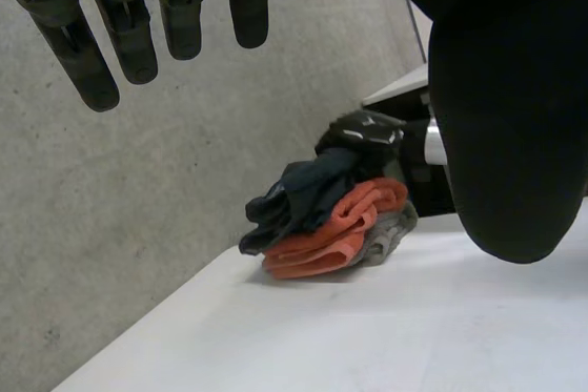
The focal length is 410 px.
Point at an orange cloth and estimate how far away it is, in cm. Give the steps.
Position in the image: (326, 250)
Opposite edges: (279, 278), (404, 187)
Apparent size = √((404 - 279)² + (278 - 187)²) = 155 px
Physical size ≈ 23.9 cm
Depth = focal length × physical size / apparent size = 410 × 23.9 / 155 = 63.2 cm
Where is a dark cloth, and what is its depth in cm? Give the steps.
Position in the image: (298, 204)
Opposite edges: (279, 181), (321, 225)
Apparent size = √((321 - 279)² + (225 - 181)²) = 61 px
Physical size ≈ 8.5 cm
Depth = focal length × physical size / apparent size = 410 × 8.5 / 61 = 57.1 cm
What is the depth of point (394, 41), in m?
2.148
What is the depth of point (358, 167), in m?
0.596
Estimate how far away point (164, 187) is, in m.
0.860
